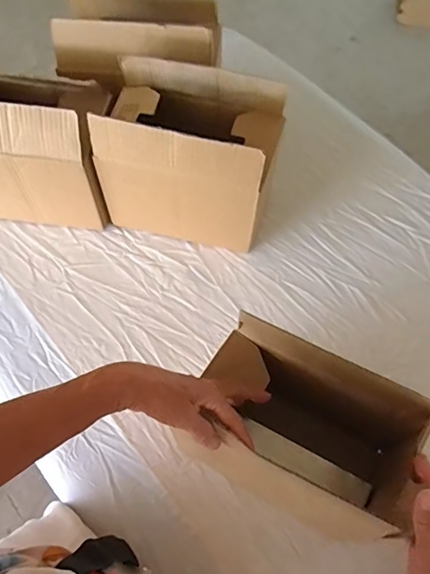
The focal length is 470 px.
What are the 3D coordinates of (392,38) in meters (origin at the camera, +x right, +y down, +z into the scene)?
(0.747, -1.040, 2.137)

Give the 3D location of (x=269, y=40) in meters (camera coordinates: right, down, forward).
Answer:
(0.227, -1.031, 2.111)

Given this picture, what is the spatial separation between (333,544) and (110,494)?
28.5cm

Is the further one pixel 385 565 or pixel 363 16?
pixel 363 16

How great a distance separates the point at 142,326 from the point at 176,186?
0.21 m

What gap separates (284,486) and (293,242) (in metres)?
0.38

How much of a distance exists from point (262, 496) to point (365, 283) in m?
0.36

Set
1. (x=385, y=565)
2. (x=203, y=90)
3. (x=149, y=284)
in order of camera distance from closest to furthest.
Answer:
1. (x=385, y=565)
2. (x=203, y=90)
3. (x=149, y=284)

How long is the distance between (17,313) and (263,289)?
0.38 m

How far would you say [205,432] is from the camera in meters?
0.41

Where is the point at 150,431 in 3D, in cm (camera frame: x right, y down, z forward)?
(-8.8, 19.7, 62.8)

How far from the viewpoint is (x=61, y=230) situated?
0.78 m

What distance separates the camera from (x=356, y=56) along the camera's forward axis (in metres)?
2.10

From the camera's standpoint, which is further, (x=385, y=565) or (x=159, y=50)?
(x=159, y=50)

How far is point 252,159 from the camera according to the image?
1.922 ft

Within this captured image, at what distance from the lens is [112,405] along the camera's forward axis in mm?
388

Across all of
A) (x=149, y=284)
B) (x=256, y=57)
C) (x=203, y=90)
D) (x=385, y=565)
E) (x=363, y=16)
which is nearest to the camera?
(x=385, y=565)

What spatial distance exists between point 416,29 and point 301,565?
88.96 inches

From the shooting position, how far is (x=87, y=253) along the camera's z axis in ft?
2.52

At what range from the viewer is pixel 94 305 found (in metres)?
0.72

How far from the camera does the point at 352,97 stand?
1909mm

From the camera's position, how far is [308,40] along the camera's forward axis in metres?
2.13

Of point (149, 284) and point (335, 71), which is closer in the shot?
point (149, 284)
